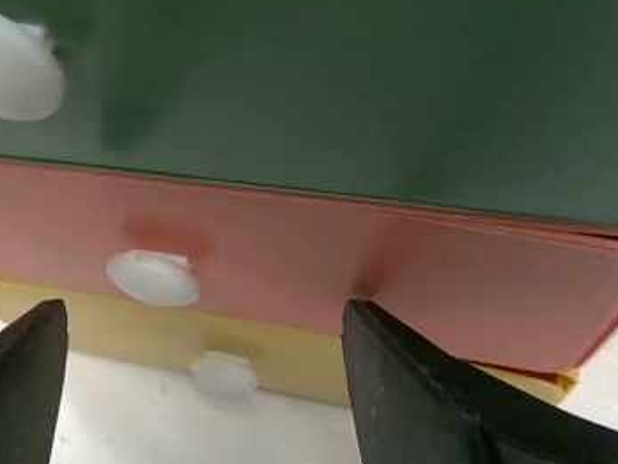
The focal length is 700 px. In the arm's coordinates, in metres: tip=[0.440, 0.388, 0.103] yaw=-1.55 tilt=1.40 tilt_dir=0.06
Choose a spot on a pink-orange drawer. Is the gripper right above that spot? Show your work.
Pink-orange drawer: pixel (525, 296)
Spot straight below the gripper: (199, 321)
Gap right in the image ~ 0.063 m
Gap up in the image ~ -0.006 m (as if seen from straight overhead; perspective puts the point's pixel above the landing spot)
Image right, in the arm's axes = (cos(yaw), sin(yaw)) = (cos(-1.55), sin(-1.55)) = (0.021, -1.000)
Image up, in the arm's axes = (-sin(yaw), cos(yaw)) = (1.000, 0.021)
Move = gap right * image right + gap up * image up = 0.063 * (0.021, -1.000) + (-0.006) * (1.000, 0.021) = (-0.005, -0.063) m
New position = tip + move = (0.440, 0.388) + (-0.005, -0.063) = (0.435, 0.325) m
Distance to move = sqrt((-0.005)**2 + (-0.063)**2) = 0.063 m
Lined up (within 0.02 m)? 0.063 >= 0.02, so no
